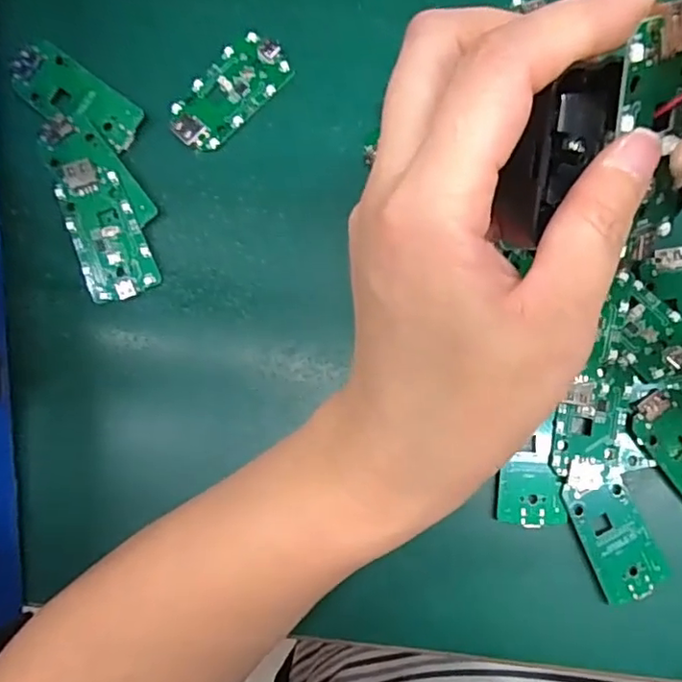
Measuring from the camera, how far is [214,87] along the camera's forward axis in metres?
0.303

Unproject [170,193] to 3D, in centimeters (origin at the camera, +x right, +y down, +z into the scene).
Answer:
(-7.9, -6.9, 29.9)

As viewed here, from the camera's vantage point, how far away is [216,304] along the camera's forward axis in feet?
0.950

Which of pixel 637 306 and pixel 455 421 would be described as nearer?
pixel 455 421

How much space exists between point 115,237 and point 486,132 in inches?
8.42

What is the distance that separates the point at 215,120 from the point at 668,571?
0.980ft

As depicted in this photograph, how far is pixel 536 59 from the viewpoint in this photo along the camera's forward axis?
0.125 metres

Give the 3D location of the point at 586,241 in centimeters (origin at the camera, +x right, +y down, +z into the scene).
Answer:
(5.9, -2.4, 13.8)

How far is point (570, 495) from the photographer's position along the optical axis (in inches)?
10.01

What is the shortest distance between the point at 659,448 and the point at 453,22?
0.662 ft

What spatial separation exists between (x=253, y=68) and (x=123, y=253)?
0.358 ft

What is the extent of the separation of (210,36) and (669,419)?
28.3cm

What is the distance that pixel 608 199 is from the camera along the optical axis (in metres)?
0.140

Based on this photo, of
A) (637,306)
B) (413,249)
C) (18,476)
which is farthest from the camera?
(18,476)

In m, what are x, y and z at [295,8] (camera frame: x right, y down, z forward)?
(-0.020, -0.162, 0.306)

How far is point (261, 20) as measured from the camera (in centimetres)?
30.5

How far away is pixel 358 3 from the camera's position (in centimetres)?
30.3

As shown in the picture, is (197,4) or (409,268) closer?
(409,268)

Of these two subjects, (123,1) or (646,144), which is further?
(123,1)

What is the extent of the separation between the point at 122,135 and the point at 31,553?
19.9 centimetres

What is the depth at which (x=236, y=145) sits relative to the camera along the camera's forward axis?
302mm

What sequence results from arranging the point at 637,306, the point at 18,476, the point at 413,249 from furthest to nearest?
1. the point at 18,476
2. the point at 637,306
3. the point at 413,249

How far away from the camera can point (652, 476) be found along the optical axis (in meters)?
0.255
